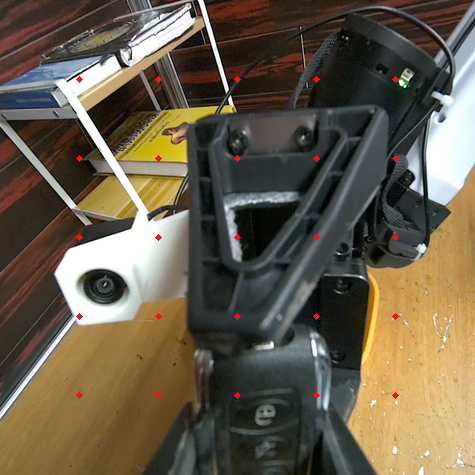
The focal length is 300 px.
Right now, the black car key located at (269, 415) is 0.9 inches from the gripper tips.
